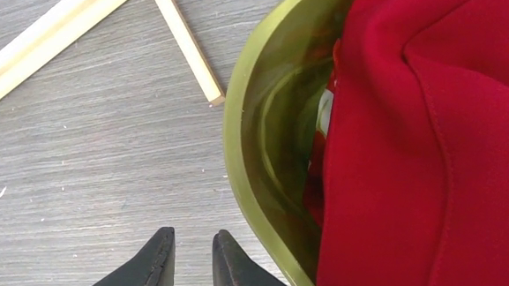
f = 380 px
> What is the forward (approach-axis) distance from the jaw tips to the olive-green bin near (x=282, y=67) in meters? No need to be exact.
0.09 m
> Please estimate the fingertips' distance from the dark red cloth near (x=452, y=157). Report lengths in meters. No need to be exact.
0.09 m
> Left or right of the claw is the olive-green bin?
right
